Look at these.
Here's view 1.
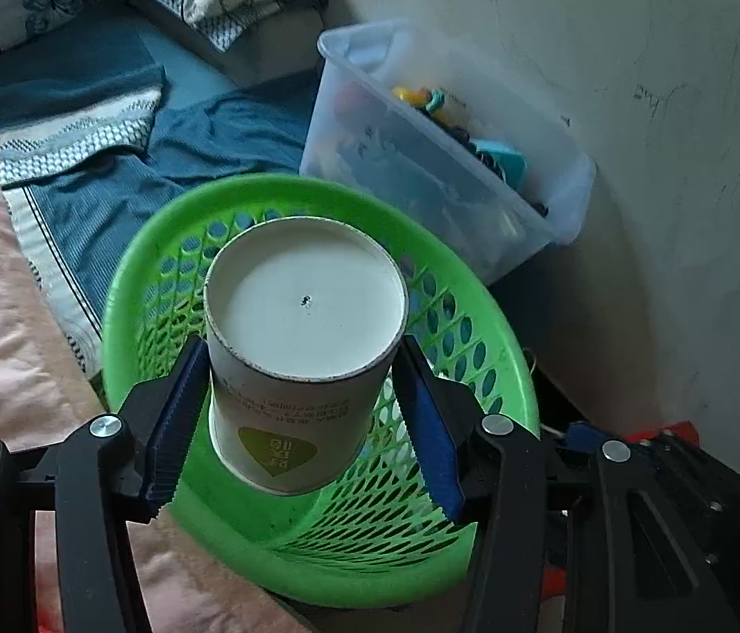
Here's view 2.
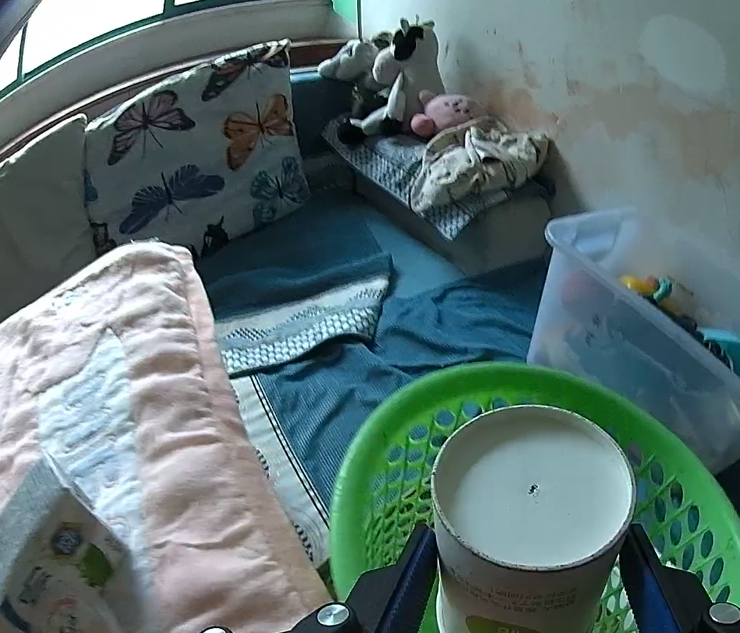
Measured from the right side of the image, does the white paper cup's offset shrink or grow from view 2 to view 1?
grow

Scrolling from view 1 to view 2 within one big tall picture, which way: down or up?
up

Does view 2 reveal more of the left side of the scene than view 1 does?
yes

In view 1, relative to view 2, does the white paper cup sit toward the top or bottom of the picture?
top

